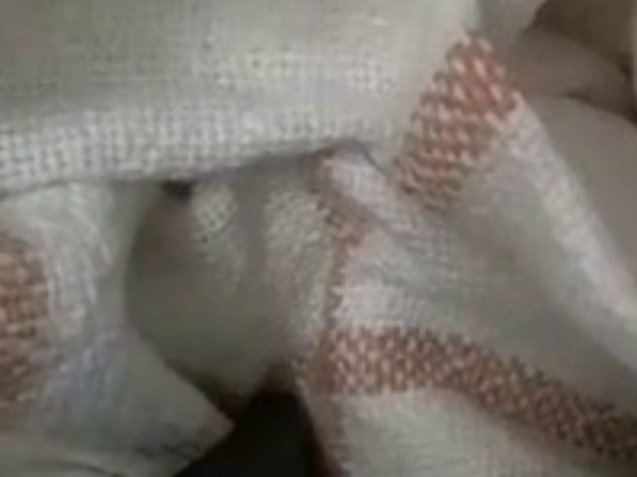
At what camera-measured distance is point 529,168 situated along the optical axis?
0.259ft

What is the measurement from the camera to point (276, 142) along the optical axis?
8.5cm

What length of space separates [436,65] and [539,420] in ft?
0.107

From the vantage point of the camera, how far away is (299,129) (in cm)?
8.5

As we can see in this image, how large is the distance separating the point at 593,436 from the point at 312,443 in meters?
0.026

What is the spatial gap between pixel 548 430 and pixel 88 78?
4.9 cm

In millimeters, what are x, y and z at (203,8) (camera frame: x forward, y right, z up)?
(86, -9, 19)

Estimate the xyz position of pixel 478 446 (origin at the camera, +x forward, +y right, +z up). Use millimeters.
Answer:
(88, 14, -18)

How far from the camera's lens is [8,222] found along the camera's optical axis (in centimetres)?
8.4

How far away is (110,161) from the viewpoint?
0.085 metres

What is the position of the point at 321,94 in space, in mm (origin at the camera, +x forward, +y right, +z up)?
(85, 0, 12)

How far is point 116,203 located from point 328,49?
0.021m

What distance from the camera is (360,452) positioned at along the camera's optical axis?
90 mm

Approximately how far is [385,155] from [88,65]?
0.082 feet

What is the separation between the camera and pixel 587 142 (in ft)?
0.278

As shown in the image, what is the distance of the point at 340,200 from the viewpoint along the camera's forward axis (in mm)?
89

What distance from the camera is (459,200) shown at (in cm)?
8.3
